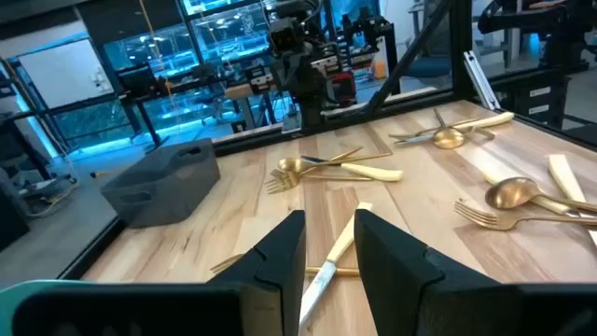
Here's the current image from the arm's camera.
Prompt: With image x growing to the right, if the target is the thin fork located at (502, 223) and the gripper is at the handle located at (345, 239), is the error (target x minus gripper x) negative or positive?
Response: positive

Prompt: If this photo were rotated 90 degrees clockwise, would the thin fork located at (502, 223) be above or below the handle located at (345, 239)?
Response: below

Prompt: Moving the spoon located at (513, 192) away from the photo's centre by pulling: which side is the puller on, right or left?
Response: right

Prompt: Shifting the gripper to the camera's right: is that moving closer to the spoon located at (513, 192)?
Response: yes

